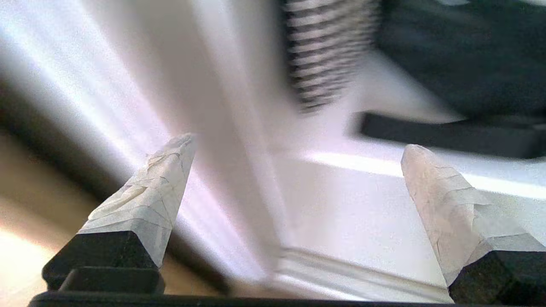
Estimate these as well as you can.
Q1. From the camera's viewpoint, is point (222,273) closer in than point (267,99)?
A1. nope

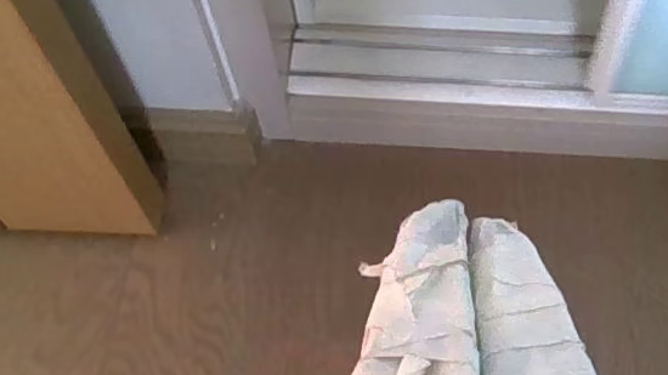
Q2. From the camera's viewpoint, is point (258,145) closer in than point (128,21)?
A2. nope

